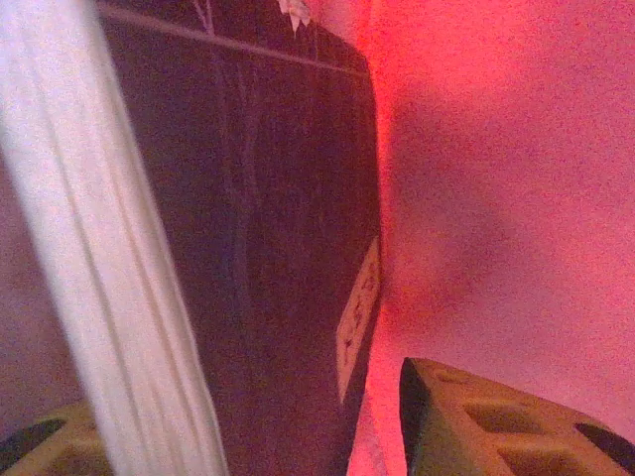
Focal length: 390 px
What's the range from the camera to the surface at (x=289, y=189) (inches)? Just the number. 3.1
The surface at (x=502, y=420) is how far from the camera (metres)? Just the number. 0.073
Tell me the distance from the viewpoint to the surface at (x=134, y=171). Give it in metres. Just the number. 0.042
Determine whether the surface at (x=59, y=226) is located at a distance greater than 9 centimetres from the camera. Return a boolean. False
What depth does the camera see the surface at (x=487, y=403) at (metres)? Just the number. 0.072
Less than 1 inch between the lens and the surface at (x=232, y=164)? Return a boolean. False
